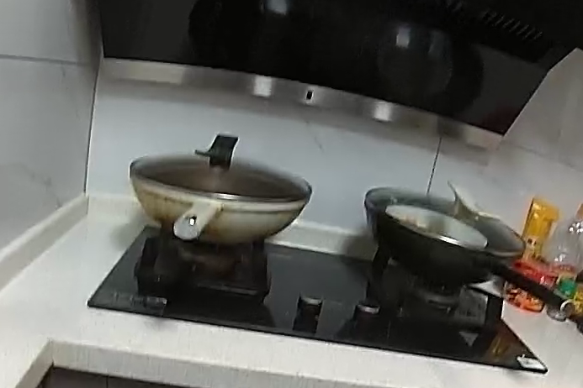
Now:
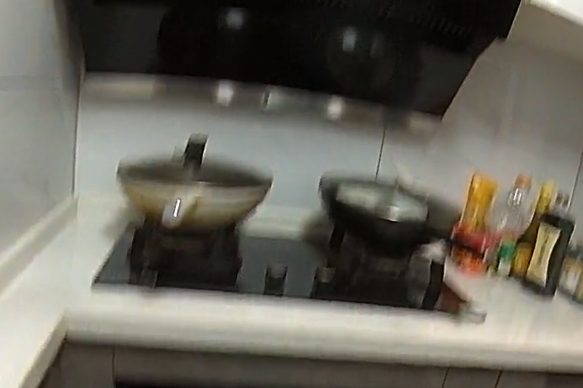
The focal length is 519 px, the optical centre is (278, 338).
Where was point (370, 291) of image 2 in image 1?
[417, 330]
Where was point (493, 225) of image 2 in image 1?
[551, 259]
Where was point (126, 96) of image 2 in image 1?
[150, 84]
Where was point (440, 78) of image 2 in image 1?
[504, 88]
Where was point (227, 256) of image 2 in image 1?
[253, 278]
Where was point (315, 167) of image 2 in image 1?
[359, 180]
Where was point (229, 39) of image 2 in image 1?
[270, 27]
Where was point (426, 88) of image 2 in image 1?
[487, 99]
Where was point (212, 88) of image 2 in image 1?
[248, 81]
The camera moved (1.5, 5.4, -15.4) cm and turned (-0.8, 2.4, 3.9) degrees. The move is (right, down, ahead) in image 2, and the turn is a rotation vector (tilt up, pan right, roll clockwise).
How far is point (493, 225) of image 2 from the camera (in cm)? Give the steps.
Same point in image 1: (551, 259)
Lens distortion: too large to triangulate
Estimated depth ≈ 137.4 cm
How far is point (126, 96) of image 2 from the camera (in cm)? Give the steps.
Same point in image 1: (150, 84)
Lens distortion: too large to triangulate
Estimated depth ≈ 116.7 cm
